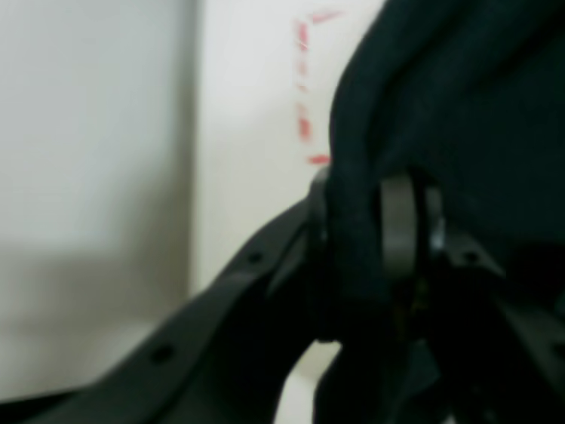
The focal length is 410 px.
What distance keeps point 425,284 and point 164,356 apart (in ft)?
0.19

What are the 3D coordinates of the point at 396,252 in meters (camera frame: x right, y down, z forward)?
(0.027, 0.009, 0.092)

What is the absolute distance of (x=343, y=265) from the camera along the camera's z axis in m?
0.10

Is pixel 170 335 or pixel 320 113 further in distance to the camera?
pixel 320 113

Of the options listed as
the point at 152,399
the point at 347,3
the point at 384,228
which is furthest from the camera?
the point at 347,3

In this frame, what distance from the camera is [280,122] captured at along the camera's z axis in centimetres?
42.4

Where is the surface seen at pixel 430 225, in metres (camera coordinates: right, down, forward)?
(0.034, 0.003, 0.091)

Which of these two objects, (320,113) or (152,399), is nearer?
(152,399)

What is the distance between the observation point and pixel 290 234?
9.7 cm

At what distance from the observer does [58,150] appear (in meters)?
0.46

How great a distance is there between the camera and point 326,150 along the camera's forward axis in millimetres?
380

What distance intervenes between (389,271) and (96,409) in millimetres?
61

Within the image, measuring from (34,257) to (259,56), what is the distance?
11.75 inches

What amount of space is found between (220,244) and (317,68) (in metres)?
0.20

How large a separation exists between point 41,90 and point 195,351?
46.3 cm

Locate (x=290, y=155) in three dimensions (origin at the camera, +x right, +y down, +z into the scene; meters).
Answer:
(0.010, -0.055, 0.407)

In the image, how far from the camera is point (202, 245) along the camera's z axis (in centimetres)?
45.7

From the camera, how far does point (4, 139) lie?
1.423 feet

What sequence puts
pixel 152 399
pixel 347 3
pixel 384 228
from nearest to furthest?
pixel 152 399 < pixel 384 228 < pixel 347 3

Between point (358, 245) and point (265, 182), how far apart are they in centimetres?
32.8

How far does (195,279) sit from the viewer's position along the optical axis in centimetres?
45.1

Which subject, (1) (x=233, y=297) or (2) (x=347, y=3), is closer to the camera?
(1) (x=233, y=297)

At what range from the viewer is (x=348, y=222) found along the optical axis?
9.6 centimetres
